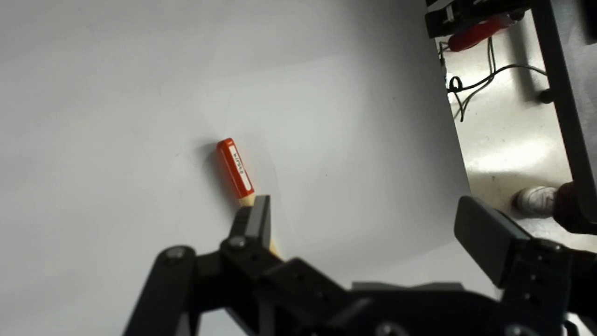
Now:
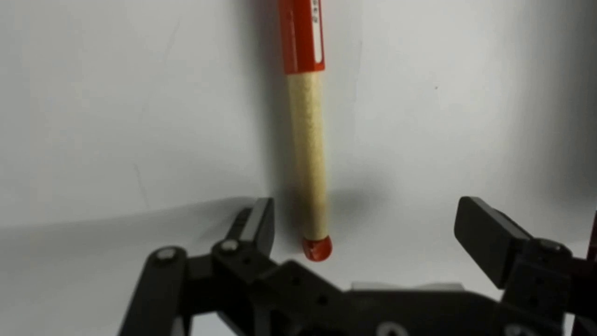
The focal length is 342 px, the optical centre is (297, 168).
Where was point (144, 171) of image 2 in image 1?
hidden
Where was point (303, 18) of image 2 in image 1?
[236, 173]
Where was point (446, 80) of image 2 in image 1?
[331, 169]
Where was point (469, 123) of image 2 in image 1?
[354, 187]
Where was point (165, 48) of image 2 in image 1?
[179, 204]
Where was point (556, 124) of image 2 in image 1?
[416, 168]
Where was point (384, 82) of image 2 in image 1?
[294, 182]
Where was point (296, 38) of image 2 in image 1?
[235, 183]
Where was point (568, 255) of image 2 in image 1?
on the gripper
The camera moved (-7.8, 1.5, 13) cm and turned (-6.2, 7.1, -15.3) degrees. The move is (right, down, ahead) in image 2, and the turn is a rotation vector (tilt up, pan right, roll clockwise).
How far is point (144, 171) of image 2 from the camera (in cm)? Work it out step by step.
Same point in image 1: hidden, so can't triangulate
Depth ≈ 13.5 cm
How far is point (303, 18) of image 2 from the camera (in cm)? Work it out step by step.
Same point in image 1: (236, 173)
Lens distortion: small
Without the rotation = (236, 173) rotated by (6.2, -7.1, 15.3) degrees = (197, 113)
Shift in x = 197 − 303 = -106 px
Pixels from centre = 197 − 297 = -100 px
Depth = (focal length × move right − pixels from centre × move ahead) / shift = (342 × (-7.8) − (-100) × 13) / (-106) = (-2667.6 − (-1300)) / (-106) = -1367.6 / (-106) = 12.9 cm
